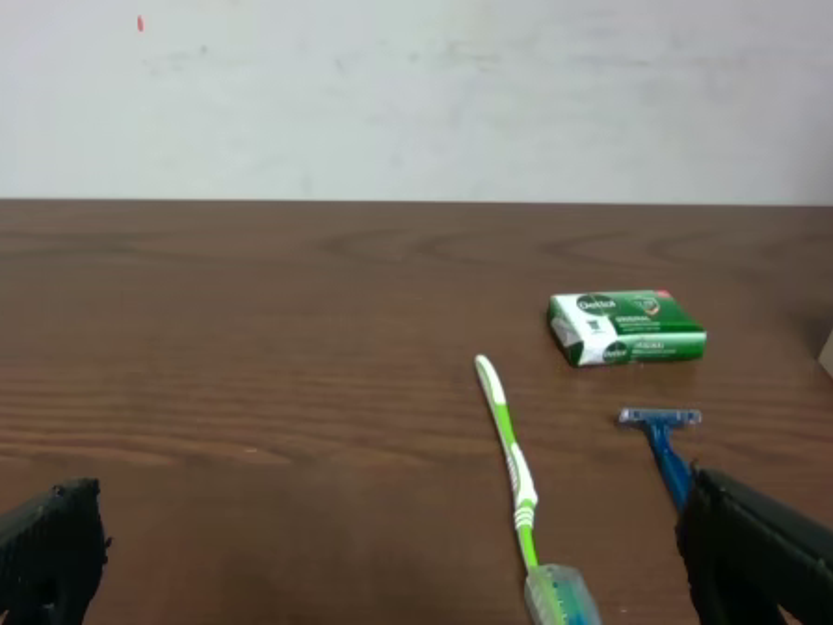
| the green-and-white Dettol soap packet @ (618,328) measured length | 9 cm |
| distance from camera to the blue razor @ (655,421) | 34 cm |
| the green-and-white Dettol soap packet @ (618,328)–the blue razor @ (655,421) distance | 7 cm |
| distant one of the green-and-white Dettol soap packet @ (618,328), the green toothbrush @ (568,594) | The green-and-white Dettol soap packet |
